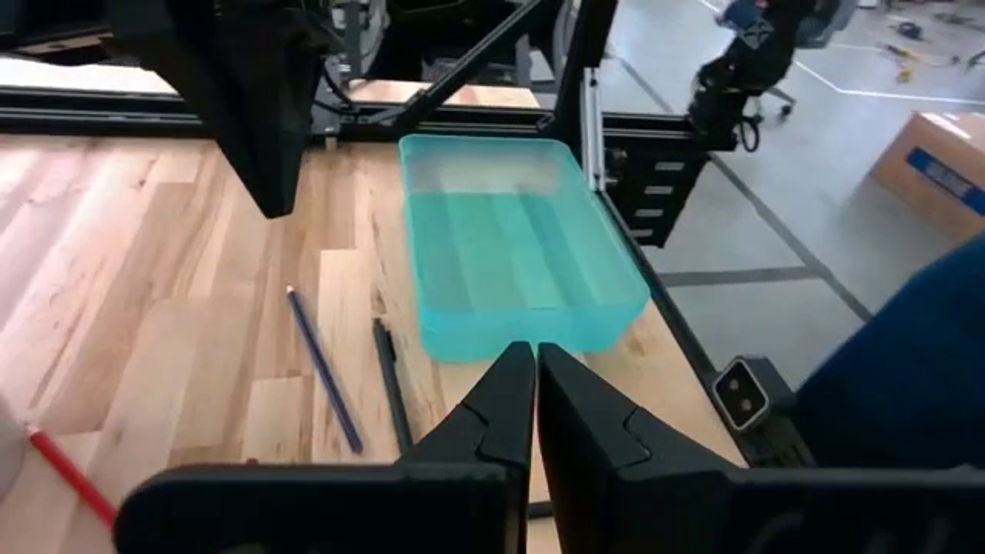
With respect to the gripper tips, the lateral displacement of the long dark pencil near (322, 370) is 14.4cm to the left.
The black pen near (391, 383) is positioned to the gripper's left.
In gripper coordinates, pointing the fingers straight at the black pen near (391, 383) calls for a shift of 9.0cm to the left and 14.6cm down.
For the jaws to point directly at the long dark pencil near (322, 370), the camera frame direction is down.
